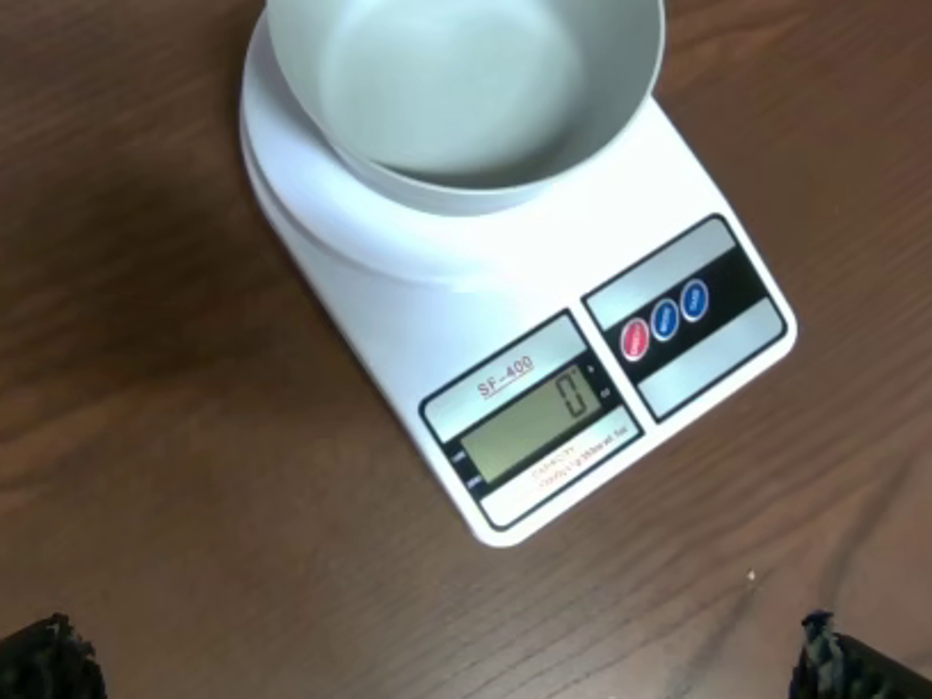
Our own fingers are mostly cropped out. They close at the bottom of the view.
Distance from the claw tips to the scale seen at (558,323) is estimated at 19.4 centimetres.
